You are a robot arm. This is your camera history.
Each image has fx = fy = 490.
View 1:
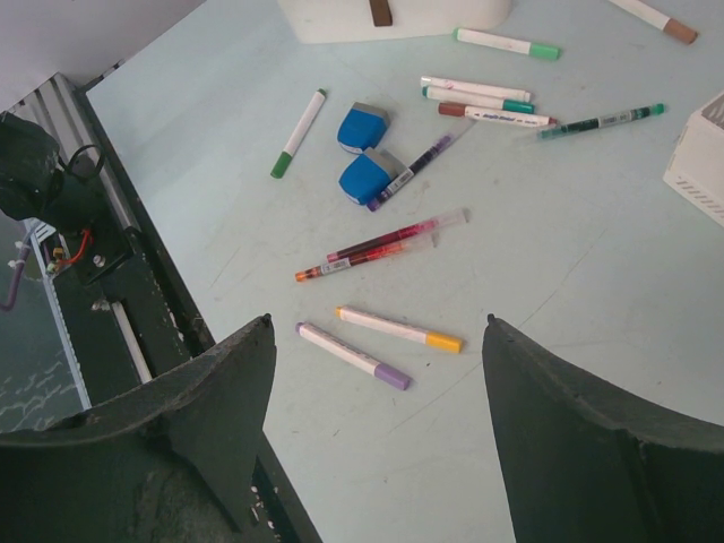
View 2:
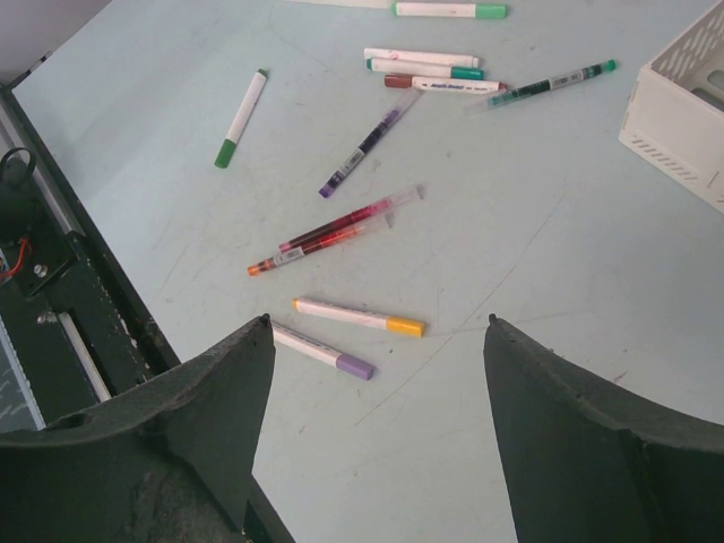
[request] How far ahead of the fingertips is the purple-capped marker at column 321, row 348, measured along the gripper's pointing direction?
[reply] 13.2 centimetres
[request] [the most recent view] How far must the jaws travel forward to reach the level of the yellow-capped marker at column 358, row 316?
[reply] 15.5 centimetres
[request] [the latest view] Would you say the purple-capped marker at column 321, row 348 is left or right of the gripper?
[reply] Left
